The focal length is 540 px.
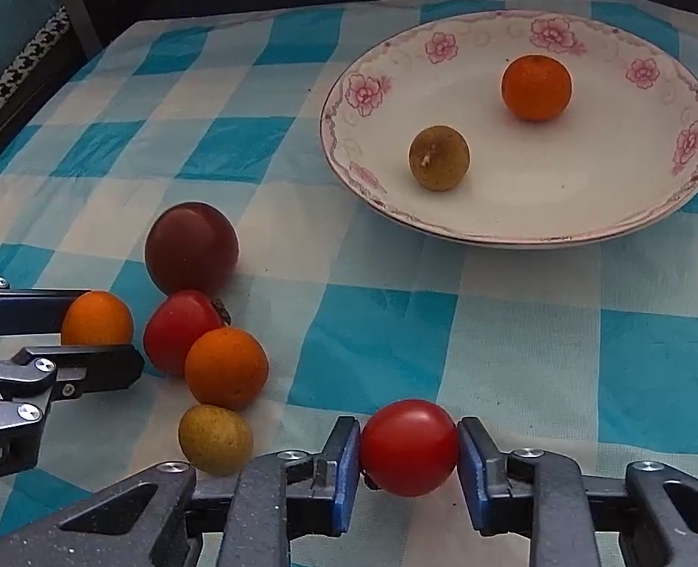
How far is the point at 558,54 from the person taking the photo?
0.28m

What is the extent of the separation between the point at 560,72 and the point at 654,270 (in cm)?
10.9

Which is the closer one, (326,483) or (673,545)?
(673,545)

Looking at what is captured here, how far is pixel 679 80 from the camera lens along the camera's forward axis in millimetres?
223

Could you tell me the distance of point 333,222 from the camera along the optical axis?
256 millimetres

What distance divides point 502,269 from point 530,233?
0.02 m

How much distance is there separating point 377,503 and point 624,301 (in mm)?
121

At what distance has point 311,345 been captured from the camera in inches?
8.52

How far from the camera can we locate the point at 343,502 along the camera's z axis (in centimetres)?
9.7

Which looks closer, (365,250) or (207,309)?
(207,309)

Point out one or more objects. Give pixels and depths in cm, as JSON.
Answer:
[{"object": "small yellow-green fruit", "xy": [215, 437], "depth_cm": 17.6}, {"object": "red tomato", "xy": [409, 446], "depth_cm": 13.1}, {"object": "blue-and-white checked cloth", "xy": [670, 354], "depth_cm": 17.7}, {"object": "small brown-green fruit", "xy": [438, 158], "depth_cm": 23.0}, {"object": "white flowered bowl", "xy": [692, 191], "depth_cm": 17.5}, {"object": "dark plum", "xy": [191, 247], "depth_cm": 21.9}]

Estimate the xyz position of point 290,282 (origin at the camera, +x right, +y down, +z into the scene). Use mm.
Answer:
(-26, -1, 239)

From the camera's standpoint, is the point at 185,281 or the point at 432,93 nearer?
the point at 185,281

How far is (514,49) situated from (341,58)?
0.12 m

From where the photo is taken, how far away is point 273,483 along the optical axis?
0.289 feet

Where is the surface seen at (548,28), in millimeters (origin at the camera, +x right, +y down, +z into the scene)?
(111, -150, 278)

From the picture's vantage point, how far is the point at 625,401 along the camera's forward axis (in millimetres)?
171

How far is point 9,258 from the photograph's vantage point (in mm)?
292
